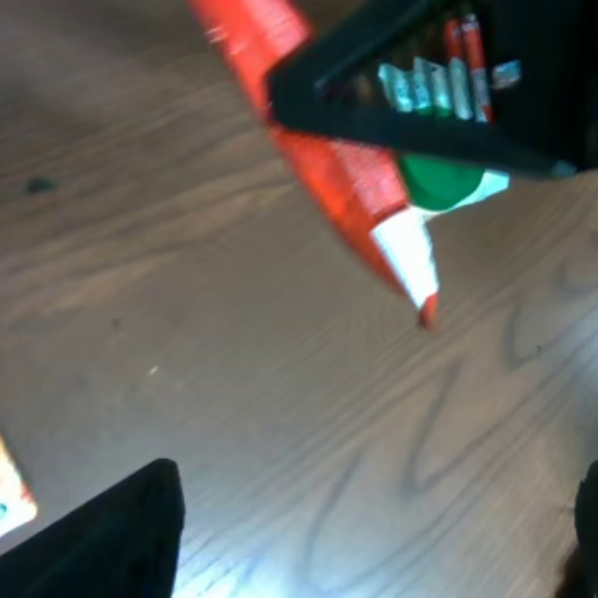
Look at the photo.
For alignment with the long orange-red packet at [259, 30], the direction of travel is left.
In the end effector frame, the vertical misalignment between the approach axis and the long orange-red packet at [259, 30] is 74 mm up.
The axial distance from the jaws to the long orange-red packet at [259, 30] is 92 mm.
